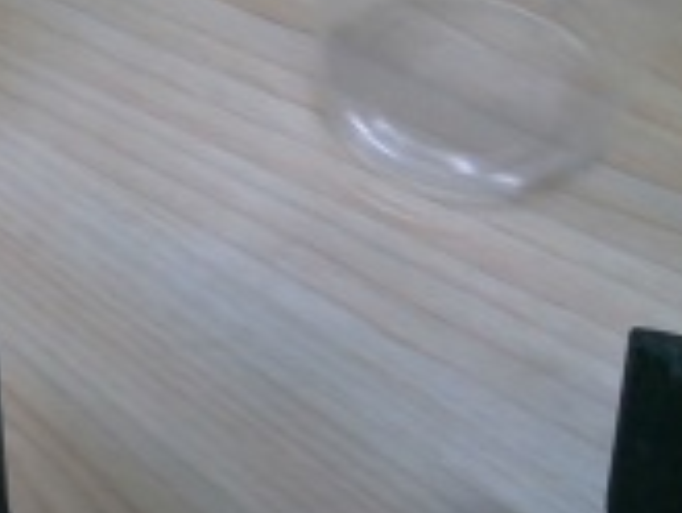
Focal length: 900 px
i need the depth for the spot at (568,353)
A) 13.1 cm B) 8.1 cm
Answer:
A
What distance separates the spot at (477,291) from the camera?
A) 26.1 cm B) 7.1 cm C) 13.6 cm
Answer:
C
Where along the depth axis is the spot at (138,130), counting from the camera?
A) 14.7 cm B) 25.2 cm
Answer:
A
depth from camera for the spot at (551,361)
A) 13.1 cm B) 6.1 cm C) 28.1 cm D) 2.8 cm
Answer:
A
Along the viewing direction, how far away is the spot at (341,196)?
A) 14.3 cm B) 8.2 cm
Answer:
A
